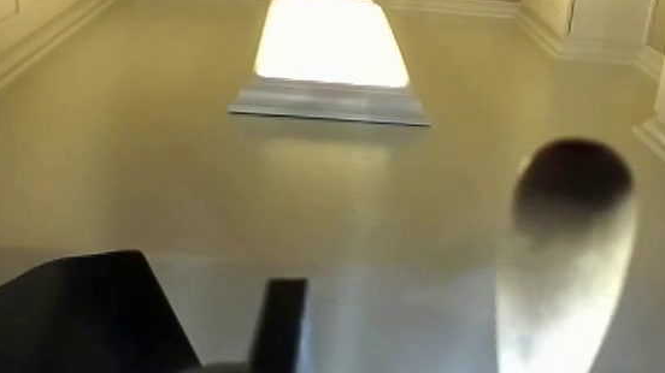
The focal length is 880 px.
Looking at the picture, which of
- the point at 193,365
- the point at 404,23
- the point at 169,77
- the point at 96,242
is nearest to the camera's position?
the point at 193,365

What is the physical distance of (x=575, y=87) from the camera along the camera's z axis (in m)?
3.018

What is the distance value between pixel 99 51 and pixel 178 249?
156.1 cm

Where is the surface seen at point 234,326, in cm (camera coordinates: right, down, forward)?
(-14.5, 21.0, 131.8)

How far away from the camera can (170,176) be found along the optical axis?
6.235 ft

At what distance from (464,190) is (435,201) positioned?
0.109 m

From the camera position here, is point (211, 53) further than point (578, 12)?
No

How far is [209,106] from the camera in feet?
8.013

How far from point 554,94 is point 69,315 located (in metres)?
2.367

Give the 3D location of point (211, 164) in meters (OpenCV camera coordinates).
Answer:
(-0.269, -0.048, 2.002)

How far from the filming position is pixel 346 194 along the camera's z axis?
188.7cm

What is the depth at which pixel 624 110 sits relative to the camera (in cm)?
274.6

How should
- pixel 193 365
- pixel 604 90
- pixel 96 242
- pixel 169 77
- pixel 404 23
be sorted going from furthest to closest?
pixel 404 23 → pixel 604 90 → pixel 169 77 → pixel 96 242 → pixel 193 365

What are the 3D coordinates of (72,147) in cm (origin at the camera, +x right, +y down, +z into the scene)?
(-58.1, -8.6, 203.3)

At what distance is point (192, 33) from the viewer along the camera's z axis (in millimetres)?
3295

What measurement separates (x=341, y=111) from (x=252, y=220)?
2.645ft

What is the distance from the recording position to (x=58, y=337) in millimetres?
731

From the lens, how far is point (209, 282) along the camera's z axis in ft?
4.757

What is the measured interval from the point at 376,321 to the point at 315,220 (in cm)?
40.5

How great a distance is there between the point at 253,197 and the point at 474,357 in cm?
70.1

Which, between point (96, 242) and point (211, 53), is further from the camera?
point (211, 53)

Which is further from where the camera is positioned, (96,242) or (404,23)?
(404,23)

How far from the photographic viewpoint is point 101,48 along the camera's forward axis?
2.982m
